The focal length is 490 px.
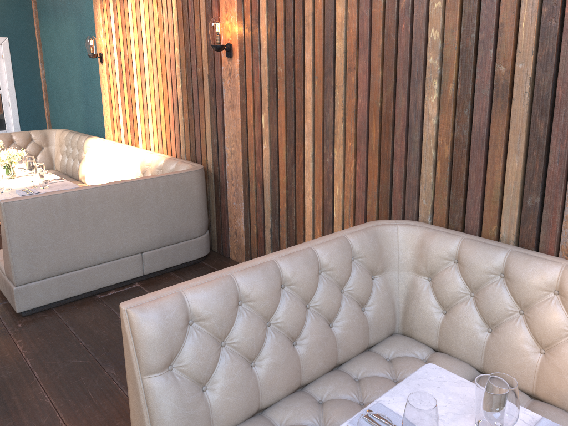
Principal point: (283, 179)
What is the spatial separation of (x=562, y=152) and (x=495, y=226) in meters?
0.49

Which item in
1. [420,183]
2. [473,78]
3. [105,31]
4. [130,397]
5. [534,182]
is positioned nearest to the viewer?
[130,397]

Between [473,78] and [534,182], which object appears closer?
[534,182]

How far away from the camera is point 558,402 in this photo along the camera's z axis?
2066mm

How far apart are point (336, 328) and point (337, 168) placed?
1.20m

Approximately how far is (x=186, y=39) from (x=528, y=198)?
10.7ft

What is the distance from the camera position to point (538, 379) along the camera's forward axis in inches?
83.9

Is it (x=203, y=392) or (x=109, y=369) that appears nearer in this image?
(x=203, y=392)

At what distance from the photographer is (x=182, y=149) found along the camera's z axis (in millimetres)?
4838

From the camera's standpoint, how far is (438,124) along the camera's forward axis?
269 cm

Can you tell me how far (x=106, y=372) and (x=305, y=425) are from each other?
1414 mm

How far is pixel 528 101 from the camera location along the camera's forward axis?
229cm

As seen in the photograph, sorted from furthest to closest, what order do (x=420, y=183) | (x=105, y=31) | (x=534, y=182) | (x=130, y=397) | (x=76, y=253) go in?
(x=105, y=31), (x=76, y=253), (x=420, y=183), (x=534, y=182), (x=130, y=397)

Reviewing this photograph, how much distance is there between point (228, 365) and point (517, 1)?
2056 millimetres

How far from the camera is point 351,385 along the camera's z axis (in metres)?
2.22

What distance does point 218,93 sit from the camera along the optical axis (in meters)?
4.21

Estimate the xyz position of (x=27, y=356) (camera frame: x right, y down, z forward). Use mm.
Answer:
(-1574, 1086, 3012)

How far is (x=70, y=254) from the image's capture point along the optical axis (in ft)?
11.9

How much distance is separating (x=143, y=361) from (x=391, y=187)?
1787 mm

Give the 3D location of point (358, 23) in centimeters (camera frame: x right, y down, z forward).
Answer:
(45, -95, 298)

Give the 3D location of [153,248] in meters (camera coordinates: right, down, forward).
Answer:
(-1.08, 0.57, 4.06)

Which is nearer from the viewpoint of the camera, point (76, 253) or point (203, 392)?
point (203, 392)

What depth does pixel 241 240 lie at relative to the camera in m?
4.33
